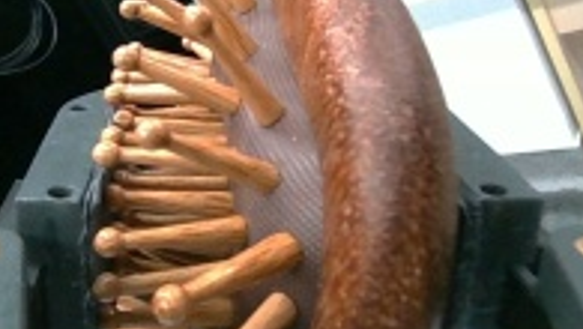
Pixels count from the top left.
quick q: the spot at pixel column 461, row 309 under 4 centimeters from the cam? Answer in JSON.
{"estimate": false}

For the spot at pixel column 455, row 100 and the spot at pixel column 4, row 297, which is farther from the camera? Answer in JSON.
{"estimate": "spot at pixel column 455, row 100"}

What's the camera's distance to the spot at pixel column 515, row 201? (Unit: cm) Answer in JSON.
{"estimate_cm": 8.4}

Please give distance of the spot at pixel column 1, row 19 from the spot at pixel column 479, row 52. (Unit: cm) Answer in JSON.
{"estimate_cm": 102.7}

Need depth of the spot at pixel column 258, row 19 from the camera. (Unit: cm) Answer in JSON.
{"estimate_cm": 10.7}

